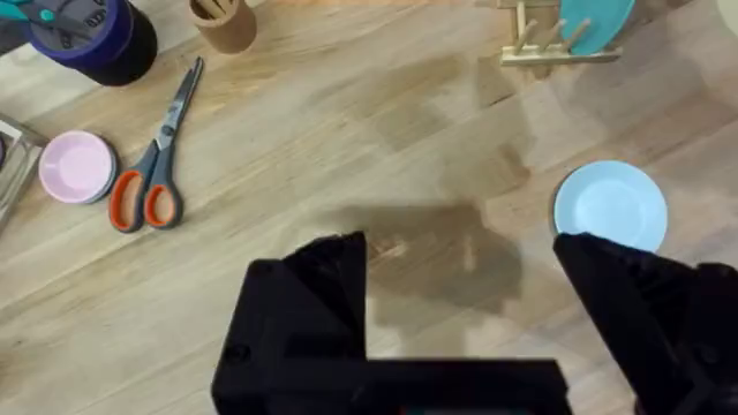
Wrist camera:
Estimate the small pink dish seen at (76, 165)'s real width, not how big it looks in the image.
about 0.085 metres
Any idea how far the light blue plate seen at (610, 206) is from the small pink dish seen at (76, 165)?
about 0.579 metres
